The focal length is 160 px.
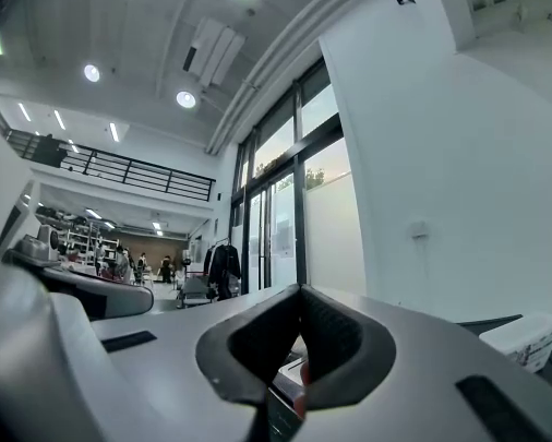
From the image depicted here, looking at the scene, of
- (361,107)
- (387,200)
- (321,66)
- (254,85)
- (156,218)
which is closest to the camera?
(387,200)

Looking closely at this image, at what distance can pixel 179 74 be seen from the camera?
10.761ft

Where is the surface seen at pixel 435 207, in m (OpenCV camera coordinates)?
(0.872, -0.052, 0.659)

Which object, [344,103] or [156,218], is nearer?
[344,103]

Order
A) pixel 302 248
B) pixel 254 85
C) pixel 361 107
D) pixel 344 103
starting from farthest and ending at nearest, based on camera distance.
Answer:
pixel 254 85, pixel 302 248, pixel 344 103, pixel 361 107

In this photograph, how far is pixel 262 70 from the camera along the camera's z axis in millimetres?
2861

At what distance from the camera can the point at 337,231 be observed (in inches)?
63.20

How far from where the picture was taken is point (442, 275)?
60.1 cm

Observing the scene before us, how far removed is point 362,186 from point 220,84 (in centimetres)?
487.6

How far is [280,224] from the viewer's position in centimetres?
247.2

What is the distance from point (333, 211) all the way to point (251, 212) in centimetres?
208.9

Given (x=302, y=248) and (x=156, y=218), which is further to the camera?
(x=156, y=218)

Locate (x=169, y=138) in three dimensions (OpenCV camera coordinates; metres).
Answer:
(-3.702, -2.687, 4.838)

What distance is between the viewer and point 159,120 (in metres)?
4.40

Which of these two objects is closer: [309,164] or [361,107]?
[361,107]

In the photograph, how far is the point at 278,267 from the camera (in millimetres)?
2385

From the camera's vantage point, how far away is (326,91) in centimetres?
203.3

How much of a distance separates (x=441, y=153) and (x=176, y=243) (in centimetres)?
799.2

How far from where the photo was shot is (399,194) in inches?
33.22

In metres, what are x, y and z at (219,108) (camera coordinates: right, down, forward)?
(-1.746, -3.216, 4.169)

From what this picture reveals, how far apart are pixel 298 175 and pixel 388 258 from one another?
1652mm

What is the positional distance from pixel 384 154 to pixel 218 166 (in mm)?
5632

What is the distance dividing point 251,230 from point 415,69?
3.32m
